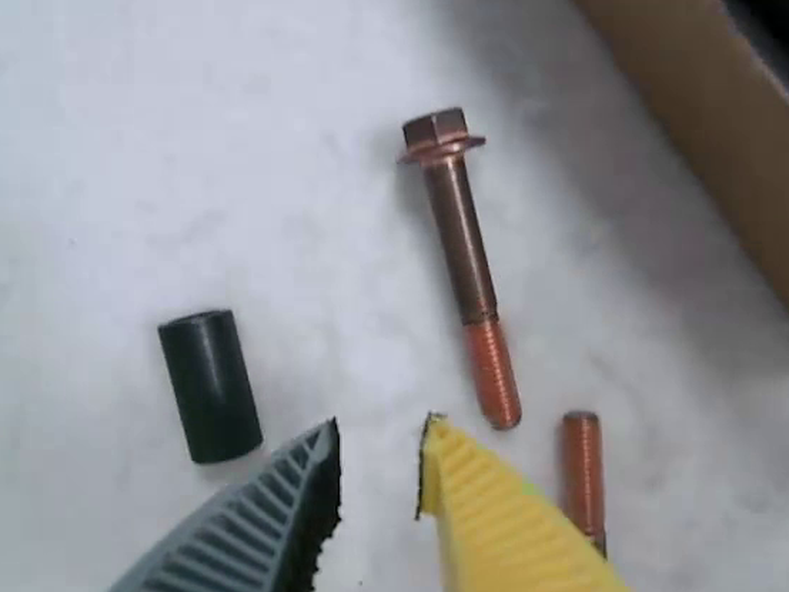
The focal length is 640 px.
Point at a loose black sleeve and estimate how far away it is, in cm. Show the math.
Pixel: (211, 385)
Opposite edges: (193, 314), (229, 459)
Apparent span = sqrt((229 - 193)**2 + (459 - 314)**2) = 149 px
Real span ~ 3.6 cm
Distance = focal length * real span / apparent span = 640 * 3.6 / 149 = 15.5 cm
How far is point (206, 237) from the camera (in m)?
0.17
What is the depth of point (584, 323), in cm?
16.2
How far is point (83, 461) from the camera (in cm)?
17.4
